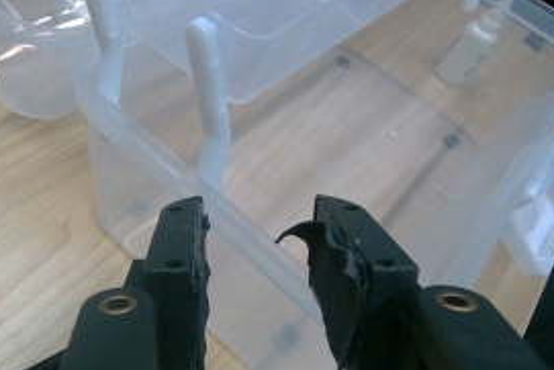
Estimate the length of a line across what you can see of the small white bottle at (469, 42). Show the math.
True span ≈ 2.9 cm
Edge pixels: (460, 35), (485, 55)
Apparent span = √((485 − 460)² + (55 − 35)²) = 32 px
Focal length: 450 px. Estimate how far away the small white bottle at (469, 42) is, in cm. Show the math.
Distance = focal length × true span ÷ apparent span = 450 × 2.9 ÷ 32 = 40.8 cm
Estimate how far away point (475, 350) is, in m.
0.064
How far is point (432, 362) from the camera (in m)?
0.069
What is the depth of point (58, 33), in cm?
33.5
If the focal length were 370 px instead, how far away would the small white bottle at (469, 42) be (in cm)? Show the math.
Distance = focal length × true span ÷ apparent span = 370 × 2.9 ÷ 32 = 33.5 cm
